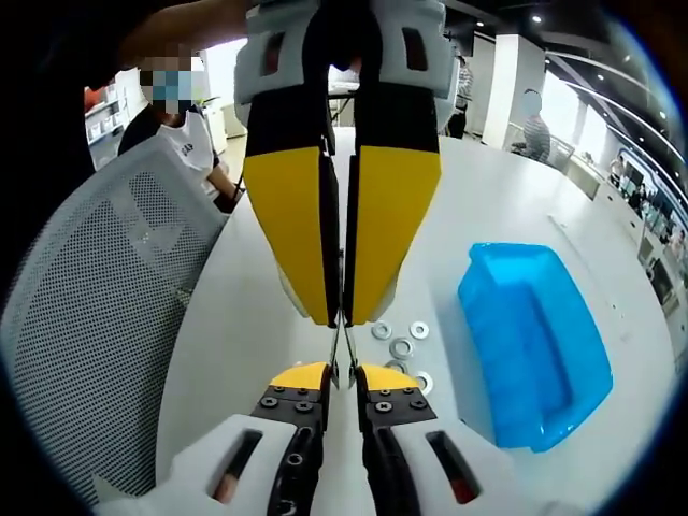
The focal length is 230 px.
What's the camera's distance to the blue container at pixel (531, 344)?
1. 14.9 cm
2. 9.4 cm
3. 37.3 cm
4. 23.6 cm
1
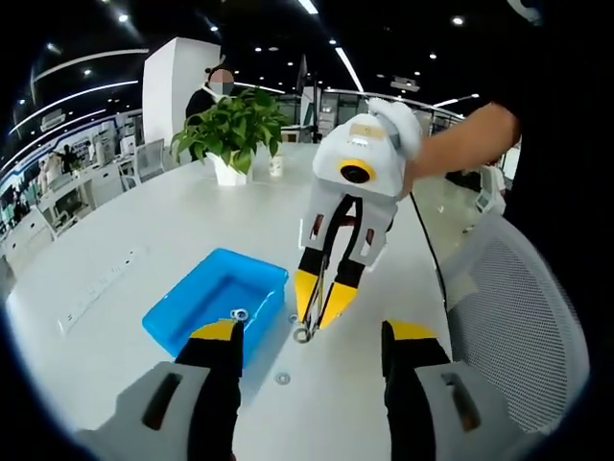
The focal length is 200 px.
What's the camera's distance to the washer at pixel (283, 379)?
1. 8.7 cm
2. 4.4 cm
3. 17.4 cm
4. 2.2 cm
3
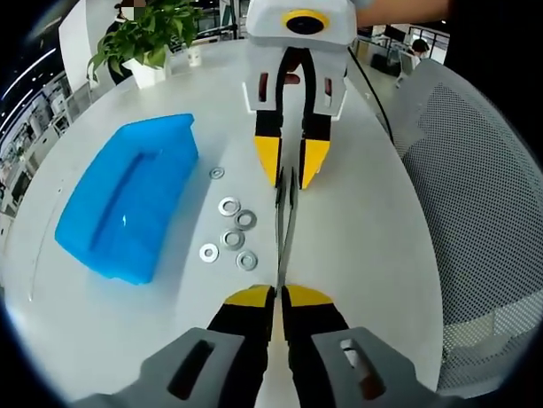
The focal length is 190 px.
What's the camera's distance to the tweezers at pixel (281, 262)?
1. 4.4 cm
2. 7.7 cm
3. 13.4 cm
3
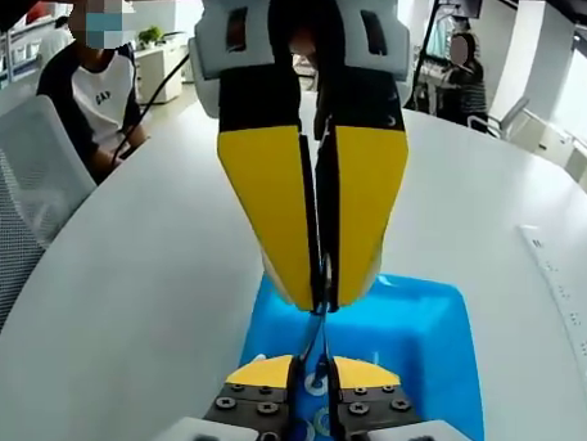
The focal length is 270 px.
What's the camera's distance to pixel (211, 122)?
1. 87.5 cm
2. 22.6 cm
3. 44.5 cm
3
